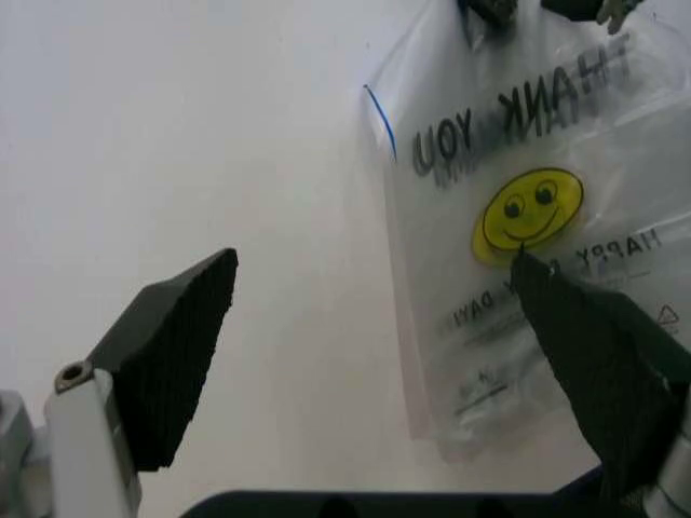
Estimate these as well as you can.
1. How far back from the lens is the spot at pixel 560,410? Report lengths in centimeters. Just the number.
41.5
2. Camera distance of the spot at pixel 528,142? Report lengths in centimeters. Just the number.
37.8
3. At what distance from the camera does the spot at pixel 665,235 appear? Report lengths in centimeters. Just the number.
36.7
4. The spot at pixel 307,230 — depth? Report lengths in centimeters. Just the number.
38.6
5. Distance from the spot at pixel 665,235 to the spot at pixel 307,230? Report lengths in centimeters. Just the number.
38.0
6. Depth reading at the spot at pixel 468,278? Report lengths in centimeters. Just the number.
38.4
7. What's the depth of the spot at pixel 469,356 in this frame? Report lengths in centimeters. Just the number.
39.0
